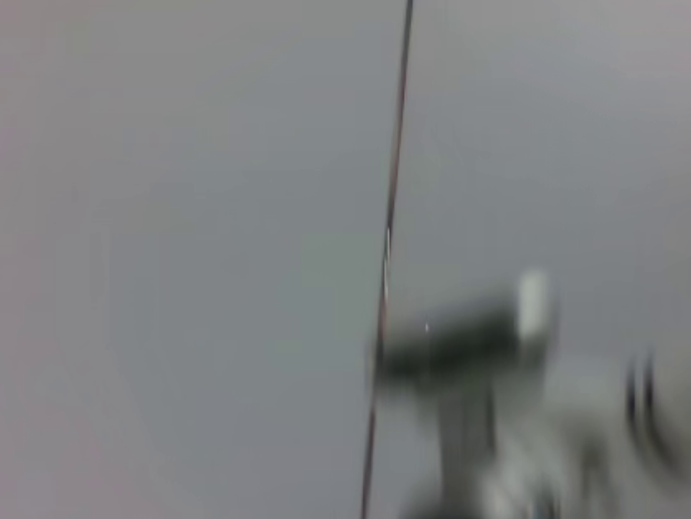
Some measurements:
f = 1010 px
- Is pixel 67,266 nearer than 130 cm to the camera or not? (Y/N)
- Y.
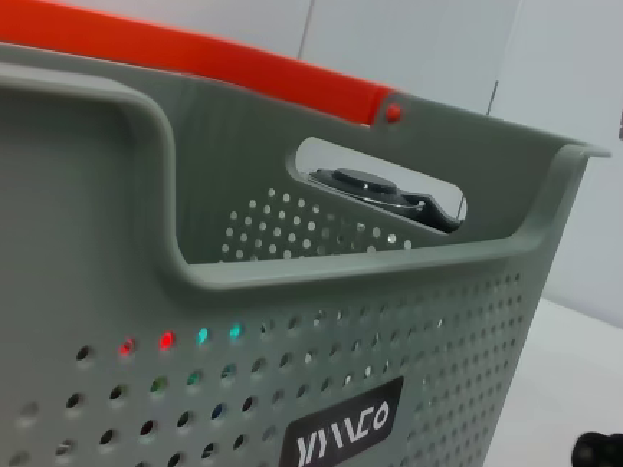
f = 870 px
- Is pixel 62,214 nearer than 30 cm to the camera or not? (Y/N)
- Y.
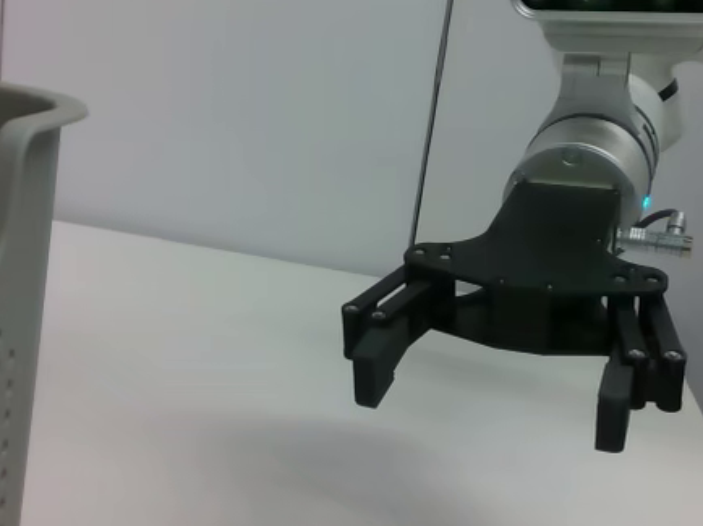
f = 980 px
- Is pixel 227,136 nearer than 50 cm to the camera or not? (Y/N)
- N.
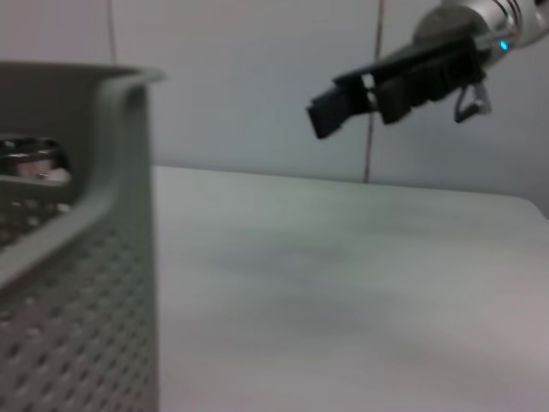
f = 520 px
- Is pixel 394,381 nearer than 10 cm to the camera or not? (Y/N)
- N.
